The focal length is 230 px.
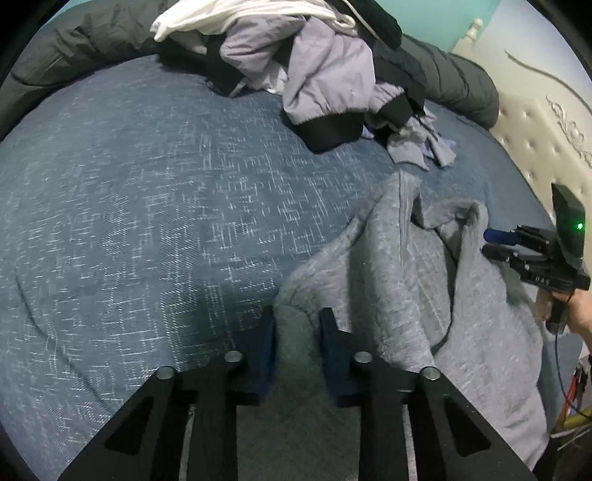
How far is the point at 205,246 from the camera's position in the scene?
0.463ft

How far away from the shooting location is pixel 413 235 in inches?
7.73

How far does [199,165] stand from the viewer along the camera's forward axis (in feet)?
0.554

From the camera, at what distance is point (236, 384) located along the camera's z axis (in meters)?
0.065

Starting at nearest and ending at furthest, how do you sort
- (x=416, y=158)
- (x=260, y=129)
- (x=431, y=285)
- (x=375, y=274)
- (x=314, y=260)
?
(x=375, y=274), (x=314, y=260), (x=431, y=285), (x=260, y=129), (x=416, y=158)

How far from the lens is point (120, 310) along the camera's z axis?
0.344 ft

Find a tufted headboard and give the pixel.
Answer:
(536, 129)

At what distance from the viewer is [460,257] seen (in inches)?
7.09

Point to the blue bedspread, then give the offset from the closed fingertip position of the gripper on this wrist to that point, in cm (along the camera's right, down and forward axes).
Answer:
(147, 204), offset (-11.1, -7.1, 1.0)

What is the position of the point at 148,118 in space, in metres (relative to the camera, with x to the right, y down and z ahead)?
(-0.165, -0.149, 0.180)

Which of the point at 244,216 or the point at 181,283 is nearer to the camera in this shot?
the point at 181,283

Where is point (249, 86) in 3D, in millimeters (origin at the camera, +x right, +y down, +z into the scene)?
(-62, -219, 238)

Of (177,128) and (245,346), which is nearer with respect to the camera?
(245,346)

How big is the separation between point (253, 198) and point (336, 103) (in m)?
0.140

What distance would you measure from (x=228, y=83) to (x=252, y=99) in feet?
0.130

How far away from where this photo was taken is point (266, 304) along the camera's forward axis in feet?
0.450

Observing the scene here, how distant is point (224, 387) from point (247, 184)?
150 mm

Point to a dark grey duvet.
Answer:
(74, 44)

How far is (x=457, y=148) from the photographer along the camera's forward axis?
1.308 feet

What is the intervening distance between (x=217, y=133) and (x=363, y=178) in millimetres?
156

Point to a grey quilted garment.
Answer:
(400, 266)
